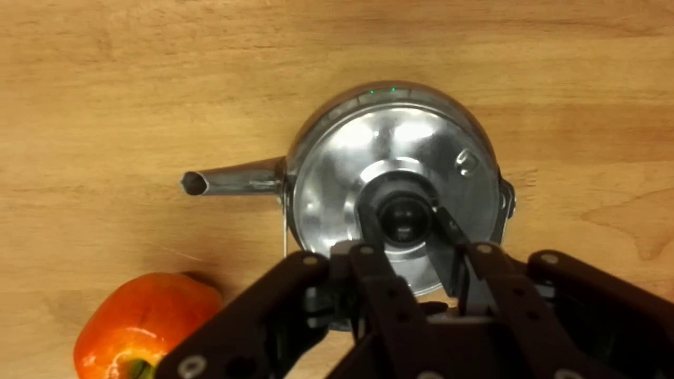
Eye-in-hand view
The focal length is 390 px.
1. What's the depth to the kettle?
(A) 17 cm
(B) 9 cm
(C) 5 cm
A
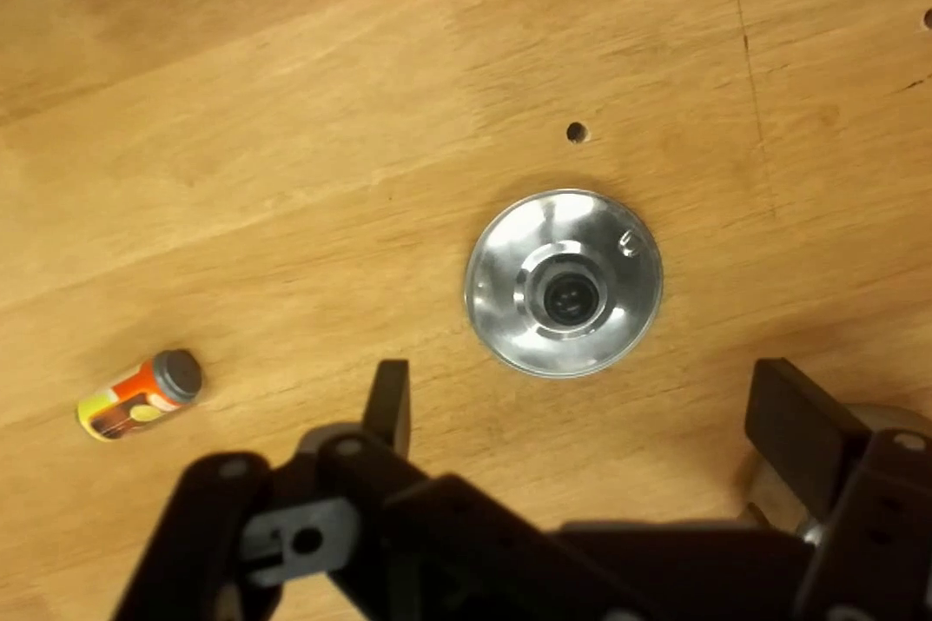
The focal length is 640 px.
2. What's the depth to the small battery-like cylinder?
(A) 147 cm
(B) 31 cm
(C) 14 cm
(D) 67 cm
B
